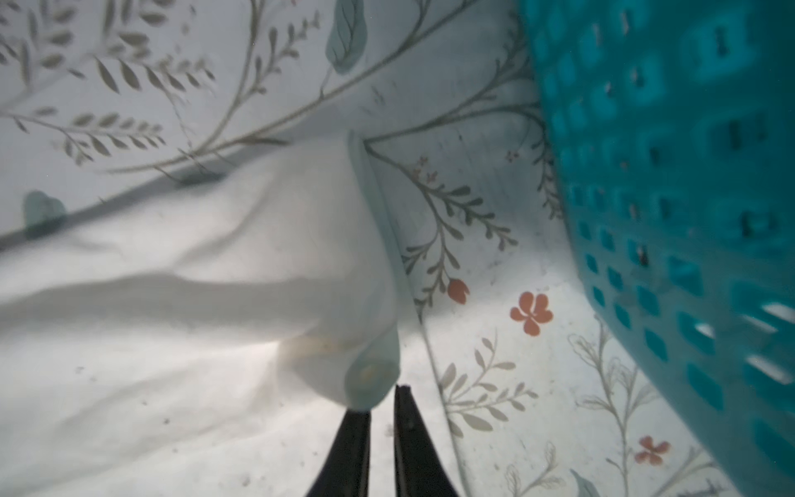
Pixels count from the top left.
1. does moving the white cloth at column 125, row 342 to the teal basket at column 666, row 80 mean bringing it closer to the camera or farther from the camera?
Closer
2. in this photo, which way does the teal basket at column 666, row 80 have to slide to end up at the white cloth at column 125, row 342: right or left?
Left
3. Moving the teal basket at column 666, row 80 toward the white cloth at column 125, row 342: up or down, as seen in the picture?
Down
